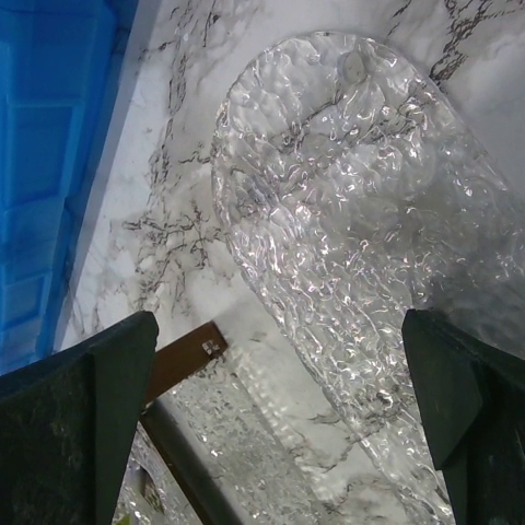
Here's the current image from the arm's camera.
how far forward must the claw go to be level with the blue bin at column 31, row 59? About 0.086 m
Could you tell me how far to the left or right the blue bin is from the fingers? Left by 0.095 m
